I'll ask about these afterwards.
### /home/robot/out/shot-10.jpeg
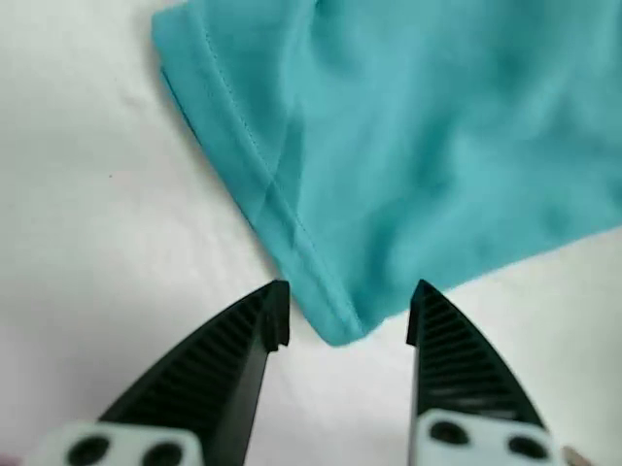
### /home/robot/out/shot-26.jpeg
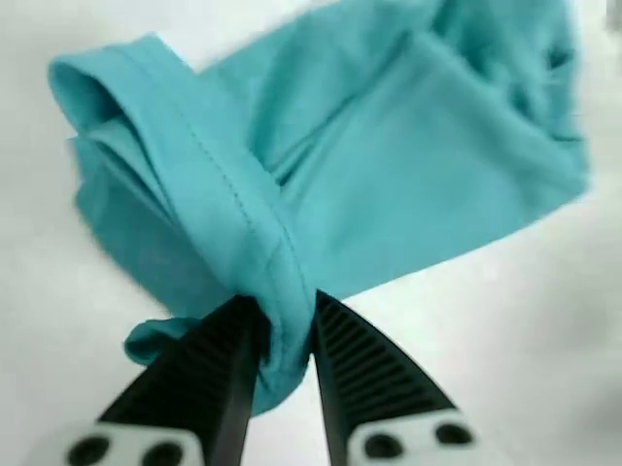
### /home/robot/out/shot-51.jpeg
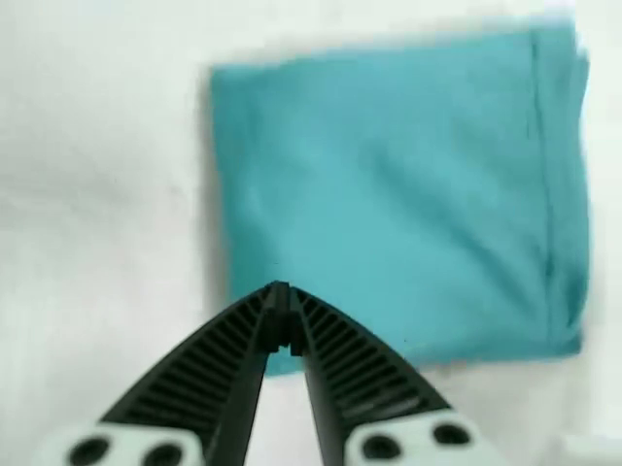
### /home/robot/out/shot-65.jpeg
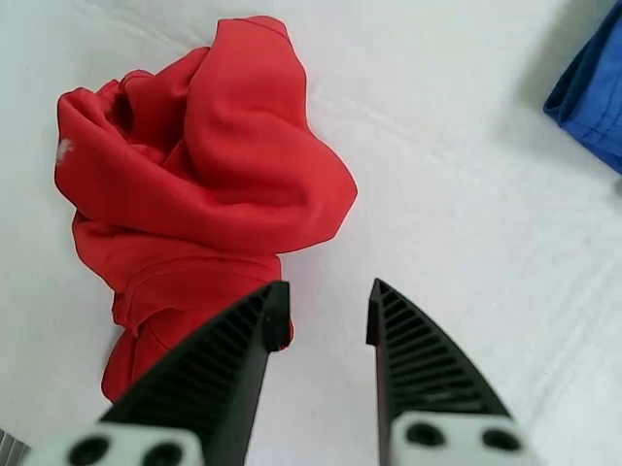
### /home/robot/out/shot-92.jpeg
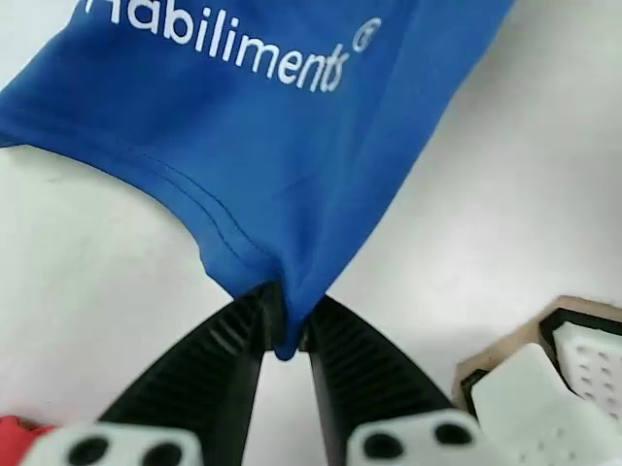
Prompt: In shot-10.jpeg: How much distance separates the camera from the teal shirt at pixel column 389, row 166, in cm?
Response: 18.2 cm

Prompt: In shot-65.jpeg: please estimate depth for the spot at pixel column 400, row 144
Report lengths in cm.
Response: 23.9 cm

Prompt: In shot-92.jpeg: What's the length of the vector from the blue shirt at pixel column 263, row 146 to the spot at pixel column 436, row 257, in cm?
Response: 10.6 cm

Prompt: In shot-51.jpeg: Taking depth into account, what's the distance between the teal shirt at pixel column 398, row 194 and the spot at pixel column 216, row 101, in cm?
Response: 9.8 cm

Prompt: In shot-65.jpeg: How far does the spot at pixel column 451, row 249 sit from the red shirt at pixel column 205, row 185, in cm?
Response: 13.4 cm

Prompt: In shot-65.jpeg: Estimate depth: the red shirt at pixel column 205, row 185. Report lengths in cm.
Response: 20.6 cm

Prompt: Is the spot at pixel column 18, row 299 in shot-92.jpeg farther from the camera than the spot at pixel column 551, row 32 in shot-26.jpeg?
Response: yes

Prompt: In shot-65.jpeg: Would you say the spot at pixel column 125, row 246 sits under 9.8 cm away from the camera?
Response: no

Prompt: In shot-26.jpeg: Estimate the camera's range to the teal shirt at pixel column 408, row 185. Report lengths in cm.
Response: 20.8 cm

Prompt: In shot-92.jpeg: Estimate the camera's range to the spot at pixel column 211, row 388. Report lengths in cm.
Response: 9.0 cm

